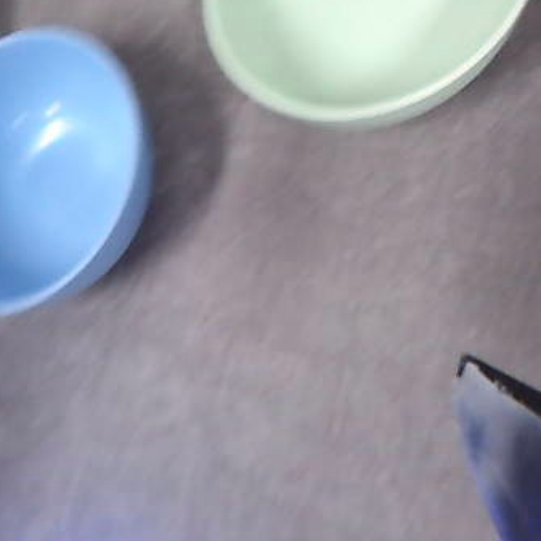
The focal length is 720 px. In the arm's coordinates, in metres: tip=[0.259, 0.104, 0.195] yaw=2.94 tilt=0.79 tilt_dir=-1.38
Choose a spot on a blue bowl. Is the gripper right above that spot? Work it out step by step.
Blue bowl: pixel (21, 188)
Spot straight below the gripper: (365, 443)
Gap right in the picture ≈ -0.176 m
Gap up in the picture ≈ 0.135 m
Picture right, in the arm's axes = (cos(yaw), sin(yaw)) = (cos(2.94), sin(2.94)) = (-0.980, 0.200)
Picture up, in the arm's axes = (-sin(yaw), cos(yaw)) = (-0.200, -0.980)
Move = gap right × picture right + gap up × picture up = -0.176 × (-0.980, 0.200) + 0.135 × (-0.200, -0.980) = (0.145, -0.168) m
Goal = tip + move = (0.259, 0.104) + (0.145, -0.168) = (0.404, -0.064) m
Length of the move = √(0.145² + (-0.168)²) = 0.222 m
Lined up (within 0.02 m)? 0.222 ≥ 0.02, so no
